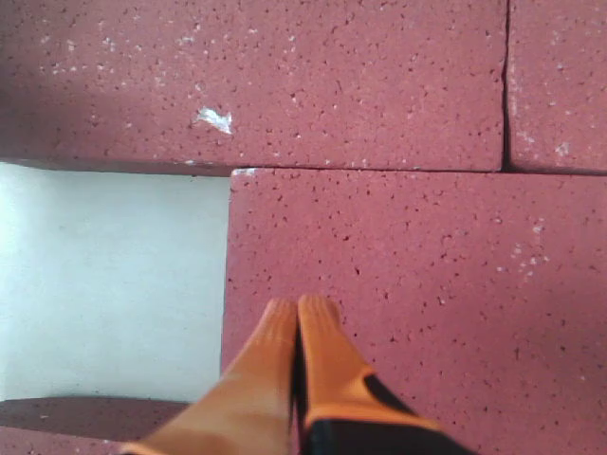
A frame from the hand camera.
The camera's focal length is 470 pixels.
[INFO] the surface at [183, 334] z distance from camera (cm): 25.4
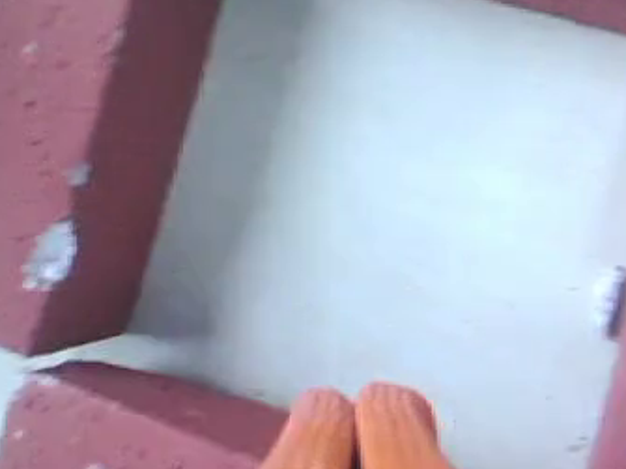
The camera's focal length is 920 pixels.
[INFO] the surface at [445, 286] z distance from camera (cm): 24.2
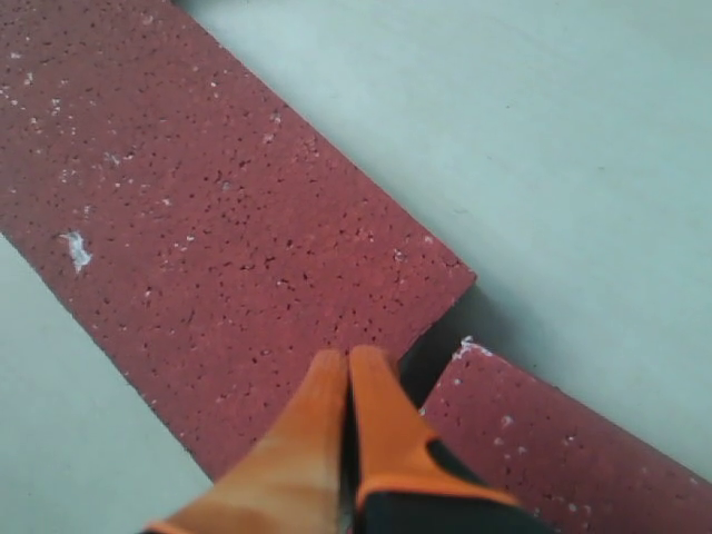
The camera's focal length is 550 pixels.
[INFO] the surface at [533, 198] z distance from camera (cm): 23.6
